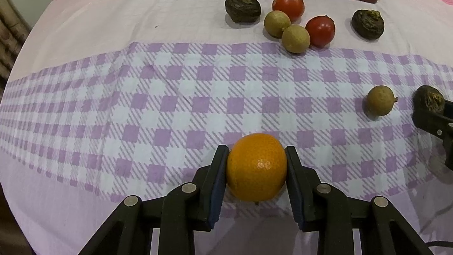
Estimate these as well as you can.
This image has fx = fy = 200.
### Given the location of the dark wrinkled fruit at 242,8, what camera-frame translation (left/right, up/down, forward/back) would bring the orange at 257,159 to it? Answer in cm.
Left by 1.2 centimetres, up by 11.0 centimetres, forward by 6.3 centimetres

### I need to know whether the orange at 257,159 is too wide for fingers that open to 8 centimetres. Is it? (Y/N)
N

